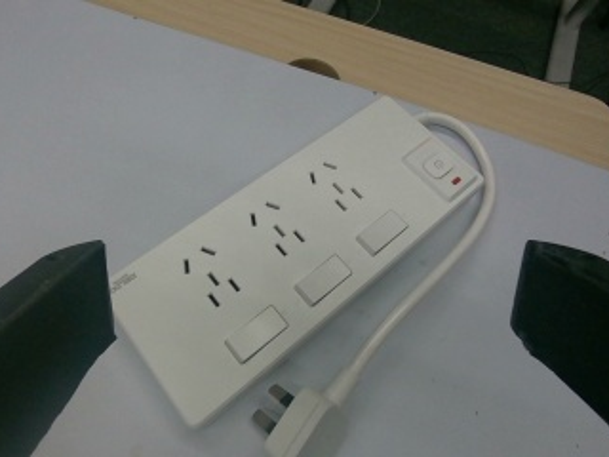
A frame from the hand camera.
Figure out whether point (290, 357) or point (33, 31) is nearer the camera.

point (290, 357)

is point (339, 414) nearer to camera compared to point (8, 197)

yes

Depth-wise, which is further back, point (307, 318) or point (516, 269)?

point (516, 269)

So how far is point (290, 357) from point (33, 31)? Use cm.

31.0 centimeters

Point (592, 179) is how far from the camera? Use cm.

29.7 centimeters

